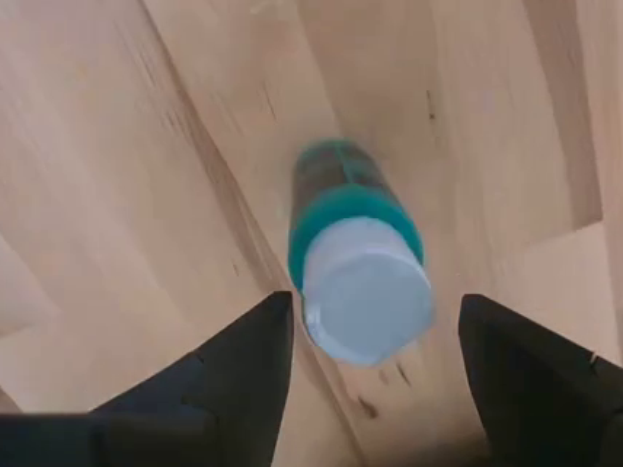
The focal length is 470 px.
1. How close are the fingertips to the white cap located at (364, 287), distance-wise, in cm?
~2.1 centimeters.
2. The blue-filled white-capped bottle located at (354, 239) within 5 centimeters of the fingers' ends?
Yes.
